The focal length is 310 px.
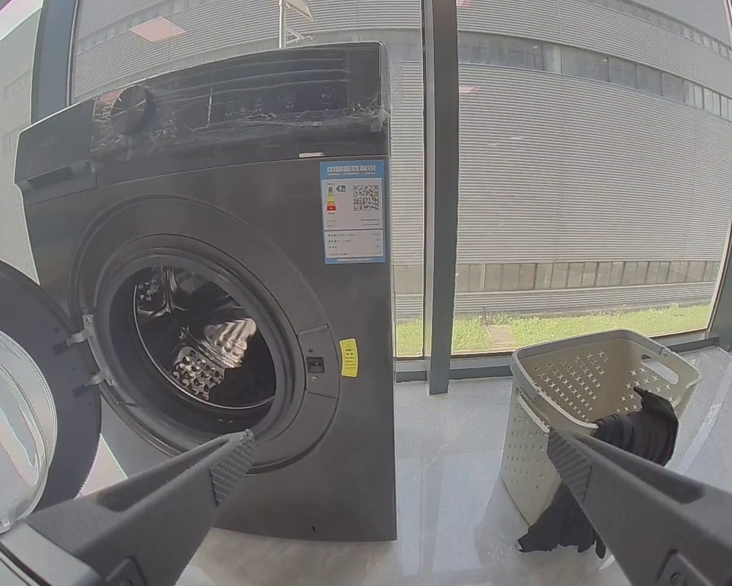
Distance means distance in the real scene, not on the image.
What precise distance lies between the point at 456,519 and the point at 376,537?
7.42 inches

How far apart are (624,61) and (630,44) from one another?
84 millimetres

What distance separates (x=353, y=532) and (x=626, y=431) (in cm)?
53.6

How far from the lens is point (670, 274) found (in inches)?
38.78

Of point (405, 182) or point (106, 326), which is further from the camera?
point (405, 182)

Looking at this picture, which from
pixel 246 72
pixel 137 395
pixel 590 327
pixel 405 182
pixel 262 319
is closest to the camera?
pixel 246 72

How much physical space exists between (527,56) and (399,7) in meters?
0.43

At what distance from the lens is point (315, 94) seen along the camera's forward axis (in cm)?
28.3

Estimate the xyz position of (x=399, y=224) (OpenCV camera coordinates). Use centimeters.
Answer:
(10.4, -21.4, 96.1)

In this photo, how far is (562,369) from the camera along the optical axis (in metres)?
0.65

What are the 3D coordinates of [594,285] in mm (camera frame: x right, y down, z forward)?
(878, -21, 1024)

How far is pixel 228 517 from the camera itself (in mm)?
559

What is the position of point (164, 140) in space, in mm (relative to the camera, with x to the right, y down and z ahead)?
(-233, -170, 300)

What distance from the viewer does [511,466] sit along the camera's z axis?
2.030 ft

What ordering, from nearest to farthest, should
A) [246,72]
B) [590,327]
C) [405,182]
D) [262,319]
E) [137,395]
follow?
[246,72]
[262,319]
[137,395]
[405,182]
[590,327]

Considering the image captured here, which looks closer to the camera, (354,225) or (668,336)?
(354,225)

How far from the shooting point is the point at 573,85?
761mm

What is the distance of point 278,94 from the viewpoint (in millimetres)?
285

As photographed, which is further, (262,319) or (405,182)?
(405,182)

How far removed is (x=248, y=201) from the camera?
330 millimetres

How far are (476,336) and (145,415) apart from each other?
103.1 centimetres

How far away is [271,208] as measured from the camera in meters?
0.33

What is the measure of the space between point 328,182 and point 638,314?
4.728 ft
